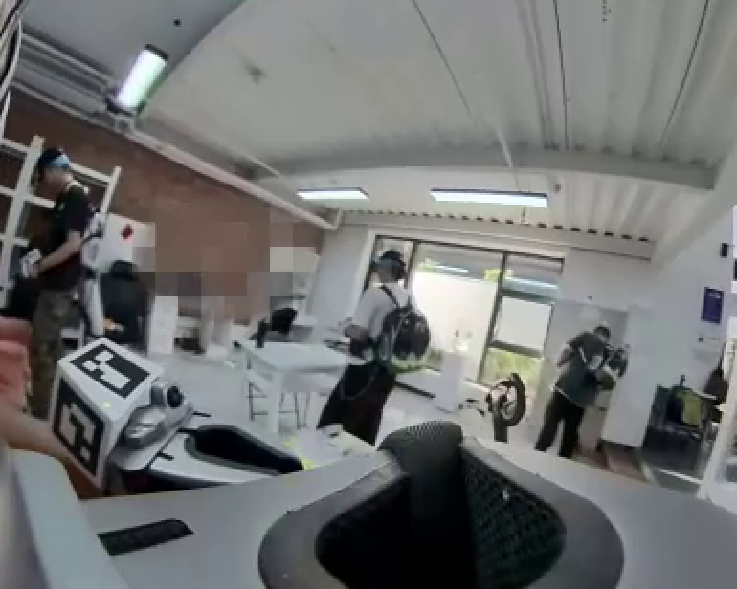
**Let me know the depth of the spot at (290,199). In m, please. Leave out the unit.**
5.07

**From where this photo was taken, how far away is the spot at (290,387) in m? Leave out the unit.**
1.97

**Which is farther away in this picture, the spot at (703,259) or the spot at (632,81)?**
spot at (703,259)

